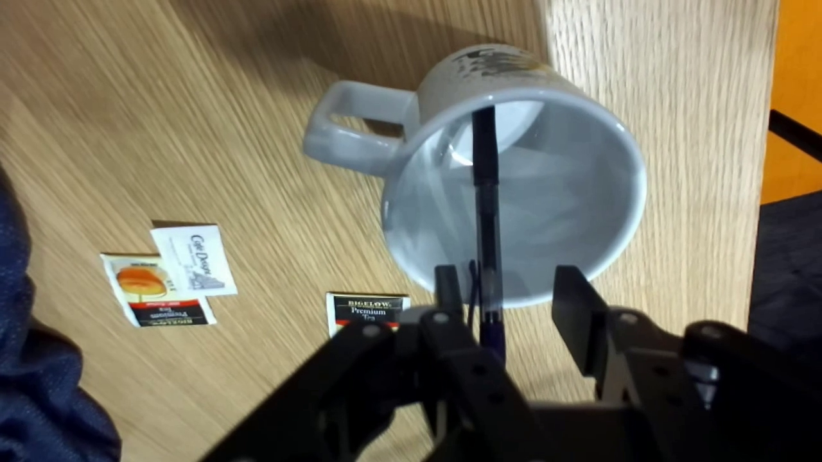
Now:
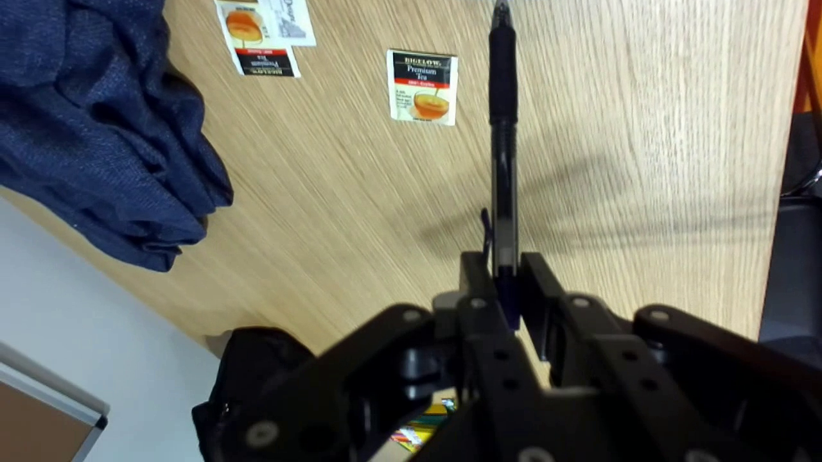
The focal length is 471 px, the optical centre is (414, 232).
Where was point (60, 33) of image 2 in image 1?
out of view
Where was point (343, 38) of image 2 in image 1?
[272, 285]
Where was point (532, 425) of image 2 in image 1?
on the gripper
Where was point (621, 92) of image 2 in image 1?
hidden
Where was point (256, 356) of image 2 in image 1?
out of view
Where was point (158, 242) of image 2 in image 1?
out of view
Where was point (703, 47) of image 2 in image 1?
[662, 280]
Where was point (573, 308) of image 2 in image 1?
on the gripper
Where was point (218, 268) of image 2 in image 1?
out of view
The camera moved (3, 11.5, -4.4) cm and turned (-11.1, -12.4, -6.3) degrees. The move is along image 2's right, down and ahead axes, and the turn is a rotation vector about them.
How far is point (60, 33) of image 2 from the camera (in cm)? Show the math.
Match in image 1: out of view, so can't triangulate
Estimated depth ≈ 33.2 cm
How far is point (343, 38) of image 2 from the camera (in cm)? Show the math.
Match in image 1: (272, 285)
Lens distortion: small
Without the rotation = (272, 285) rotated by (11.1, 12.4, 6.3) degrees = (378, 183)
Shift in y = 183 - 38 = 145 px
Pixels from centre = 183 - 232 = -49 px
Depth = (focal length · move down - pixels from centre · move ahead) / shift = (471 · 11.5 - (-49) · (-4.4)) / 145 = (5416.5 - 215.6) / 145 = 5200.9 / 145 = 35.9 cm
